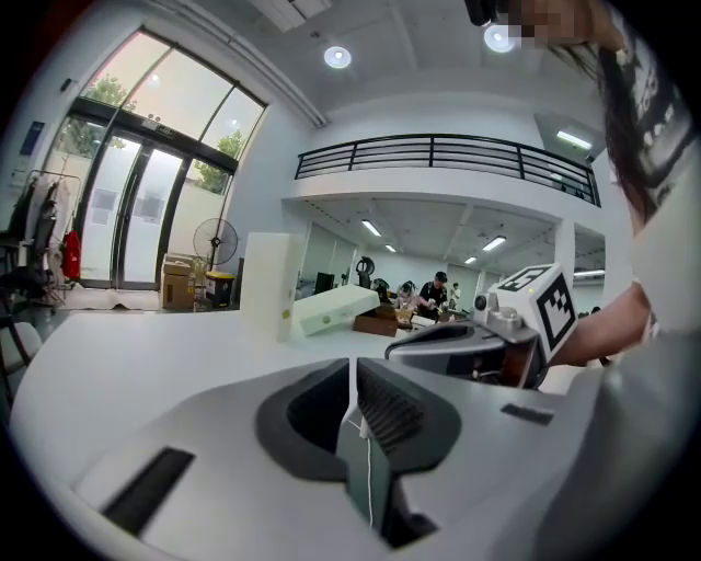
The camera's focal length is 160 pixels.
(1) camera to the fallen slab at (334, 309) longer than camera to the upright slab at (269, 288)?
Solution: yes
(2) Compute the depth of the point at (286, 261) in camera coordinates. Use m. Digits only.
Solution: 0.43
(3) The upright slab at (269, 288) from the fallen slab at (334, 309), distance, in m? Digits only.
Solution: 0.23
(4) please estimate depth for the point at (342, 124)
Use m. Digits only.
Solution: 3.10
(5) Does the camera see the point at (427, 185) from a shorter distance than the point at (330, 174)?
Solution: yes
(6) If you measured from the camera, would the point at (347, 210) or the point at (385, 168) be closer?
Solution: point at (385, 168)
